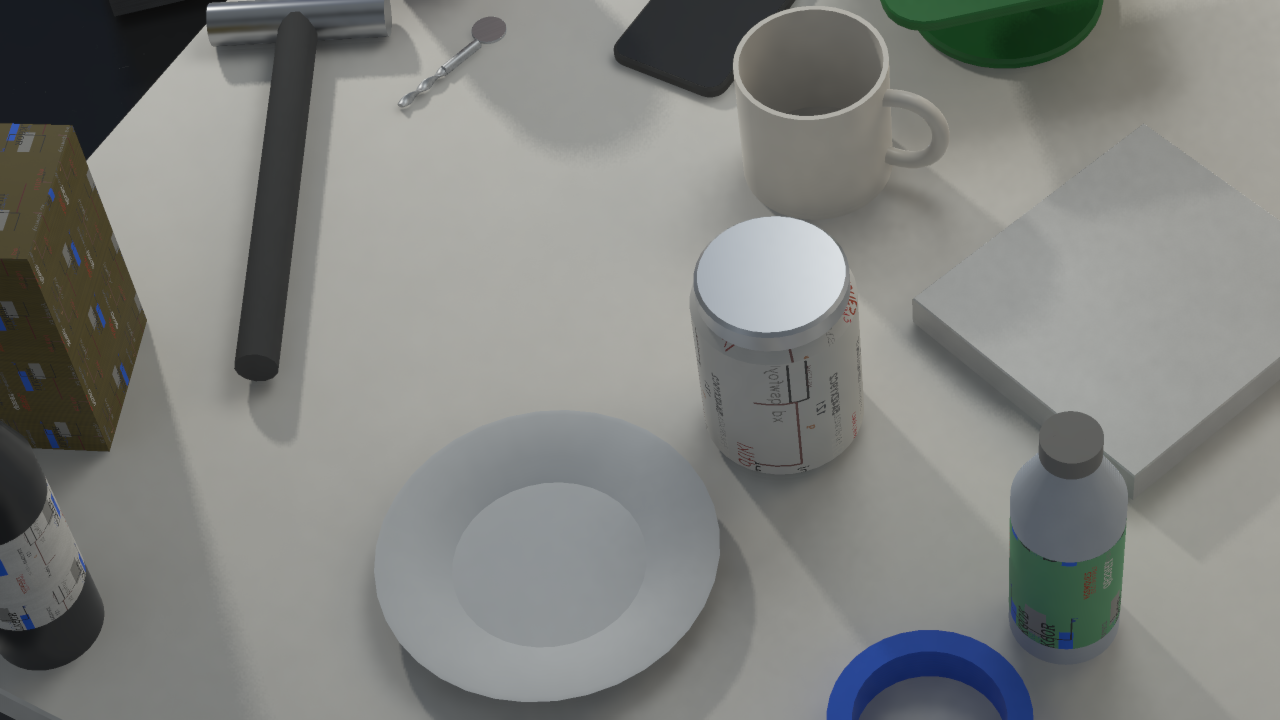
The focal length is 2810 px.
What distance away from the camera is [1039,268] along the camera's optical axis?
1542 mm

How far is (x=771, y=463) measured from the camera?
1.488m

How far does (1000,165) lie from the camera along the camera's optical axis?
5.309 feet

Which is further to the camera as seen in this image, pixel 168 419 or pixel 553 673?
pixel 168 419

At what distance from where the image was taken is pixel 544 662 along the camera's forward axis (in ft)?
4.706

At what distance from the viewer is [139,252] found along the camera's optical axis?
1.642 meters

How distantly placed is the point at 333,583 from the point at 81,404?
0.172 m

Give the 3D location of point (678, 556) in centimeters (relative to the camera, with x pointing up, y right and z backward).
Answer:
(-10.2, 2.0, -146.4)

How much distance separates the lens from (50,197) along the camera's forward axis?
1.449 metres

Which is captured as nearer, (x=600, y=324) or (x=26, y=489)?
(x=26, y=489)

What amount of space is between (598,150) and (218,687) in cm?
40.4

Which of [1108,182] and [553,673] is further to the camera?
[1108,182]

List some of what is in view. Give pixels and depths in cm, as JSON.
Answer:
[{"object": "coin", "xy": [489, 30], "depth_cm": 172.1}, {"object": "box", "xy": [61, 296], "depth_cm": 147.1}]

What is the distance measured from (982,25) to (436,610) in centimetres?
50.1

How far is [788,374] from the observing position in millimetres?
1425

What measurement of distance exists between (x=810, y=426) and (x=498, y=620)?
19.1cm

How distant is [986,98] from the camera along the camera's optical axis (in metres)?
1.650

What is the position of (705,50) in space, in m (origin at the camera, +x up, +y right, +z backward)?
(0.185, 0.039, -1.684)
